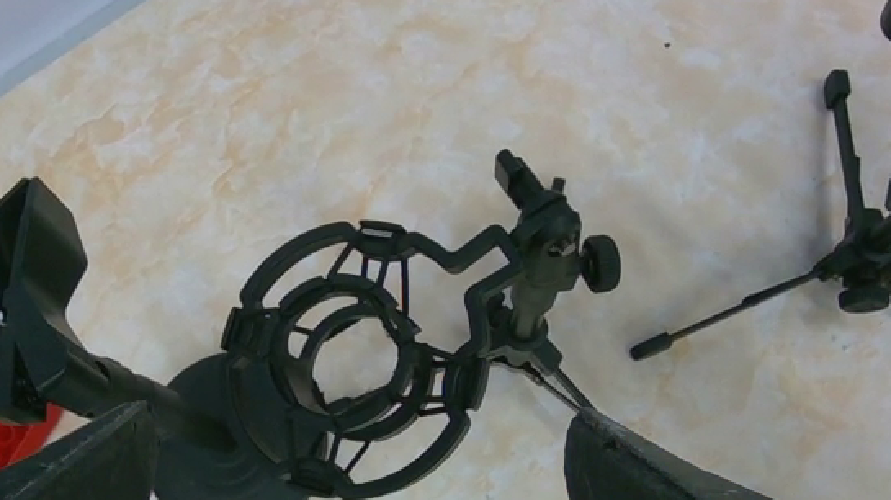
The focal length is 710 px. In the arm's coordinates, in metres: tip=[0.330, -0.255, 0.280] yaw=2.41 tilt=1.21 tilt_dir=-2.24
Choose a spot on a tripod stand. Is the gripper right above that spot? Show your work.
Tripod stand: at (868, 262)
Where the gripper would land: (400, 483)
Offset right in the image ≈ 0.226 m
Offset up in the image ≈ 0.120 m
Image right, in the arm's axes = (cos(yaw), sin(yaw)) = (cos(2.41), sin(2.41)) = (-0.744, 0.668)
Image up, in the arm's axes = (-sin(yaw), cos(yaw)) = (-0.668, -0.744)
Move = offset right × image right + offset up × image up = 0.226 × (-0.744, 0.668) + 0.120 × (-0.668, -0.744) = (-0.248, 0.062) m
Goal = tip + move = (0.330, -0.255) + (-0.248, 0.062) = (0.082, -0.193) m
Length of the move = √((-0.248)² + 0.062²) = 0.256 m
Lined up (within 0.02 m)? 0.256 ≥ 0.02, so no
